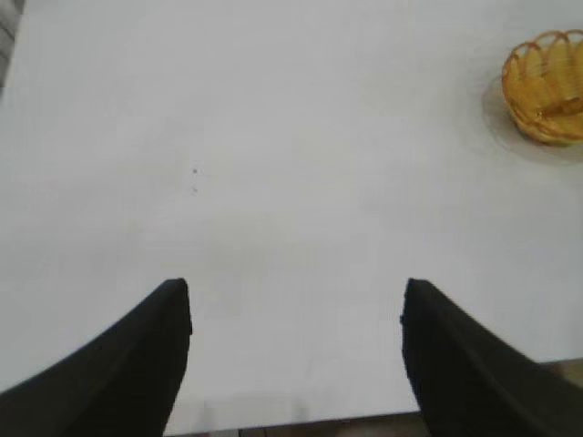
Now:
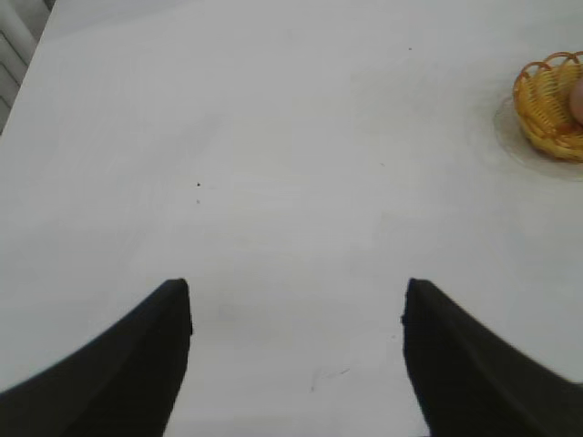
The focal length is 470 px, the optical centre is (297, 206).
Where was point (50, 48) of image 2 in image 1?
[32, 25]
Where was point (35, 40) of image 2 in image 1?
[17, 9]
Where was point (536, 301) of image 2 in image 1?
[514, 285]
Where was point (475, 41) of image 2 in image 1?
[466, 14]
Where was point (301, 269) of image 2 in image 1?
[295, 257]
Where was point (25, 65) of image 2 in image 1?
[6, 39]
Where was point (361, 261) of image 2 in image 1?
[351, 249]
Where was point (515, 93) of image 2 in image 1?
[503, 76]
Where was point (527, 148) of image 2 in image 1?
[513, 131]
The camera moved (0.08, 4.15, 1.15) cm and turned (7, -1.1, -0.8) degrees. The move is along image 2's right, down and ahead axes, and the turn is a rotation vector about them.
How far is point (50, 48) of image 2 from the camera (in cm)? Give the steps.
In image 1: (32, 25)
Lens distortion: small
Without the rotation = (32, 25) rotated by (-7, 1.1, 0.8) degrees = (56, 86)
Disparity in y = 86 - 48 = 38 px
Pixels from centre = 86 - 206 = -120 px
Depth = (focal length × move down - pixels from centre × move ahead) / disparity = (470 × 4.15 - (-120) × 1.15) / 38 = (1950.5 - (-138)) / 38 = 2088.5 / 38 = 55.0 cm
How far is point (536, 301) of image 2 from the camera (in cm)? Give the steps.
In image 1: (514, 285)
Lens distortion: small
Without the rotation = (514, 285) rotated by (-7, 1.1, 0.8) degrees = (530, 350)
Disparity in y = 350 - 301 = 49 px
Pixels from centre = 350 - 206 = 144 px
Depth = (focal length × move down - pixels from centre × move ahead) / disparity = (470 × 4.15 - 144 × 1.15) / 49 = (1950.5 - 165.6) / 49 = 1784.9 / 49 = 36.4 cm
